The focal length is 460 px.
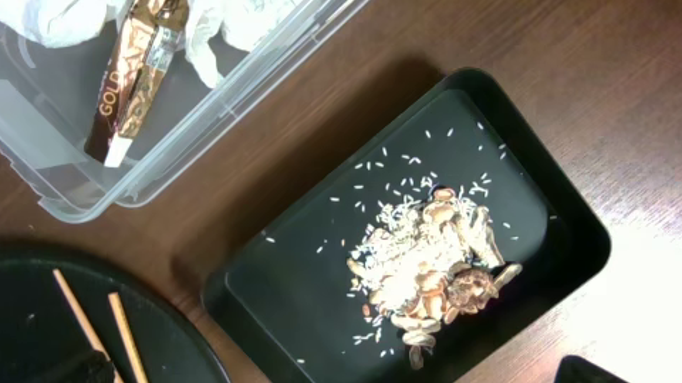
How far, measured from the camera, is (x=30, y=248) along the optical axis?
1.226ft

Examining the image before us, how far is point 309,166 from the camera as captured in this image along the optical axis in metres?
0.374

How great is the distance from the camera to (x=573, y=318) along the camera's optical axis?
1.289 ft

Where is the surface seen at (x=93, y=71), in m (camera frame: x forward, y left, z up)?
(0.356, 0.193, 0.093)

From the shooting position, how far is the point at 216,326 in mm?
386

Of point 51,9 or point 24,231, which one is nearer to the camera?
point 51,9

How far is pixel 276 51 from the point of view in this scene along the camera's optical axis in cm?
33.2

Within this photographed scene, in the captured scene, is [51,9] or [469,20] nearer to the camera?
[51,9]

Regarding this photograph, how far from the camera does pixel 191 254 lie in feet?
1.246

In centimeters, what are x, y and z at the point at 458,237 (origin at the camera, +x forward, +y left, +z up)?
(37.4, -9.5, -3.8)

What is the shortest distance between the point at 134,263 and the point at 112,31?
0.185 metres

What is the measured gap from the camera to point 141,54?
0.324 m

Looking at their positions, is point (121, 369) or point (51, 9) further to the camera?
point (121, 369)

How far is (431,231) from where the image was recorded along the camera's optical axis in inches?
14.75

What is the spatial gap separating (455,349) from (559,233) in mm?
128

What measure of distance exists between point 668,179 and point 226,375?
0.400 metres

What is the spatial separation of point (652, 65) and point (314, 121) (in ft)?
0.891

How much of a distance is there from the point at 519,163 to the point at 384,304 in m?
0.158

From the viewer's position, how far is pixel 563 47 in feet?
1.212

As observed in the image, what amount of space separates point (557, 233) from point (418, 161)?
0.130 meters

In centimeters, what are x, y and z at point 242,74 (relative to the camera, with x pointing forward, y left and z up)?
(27.6, 5.9, 7.0)
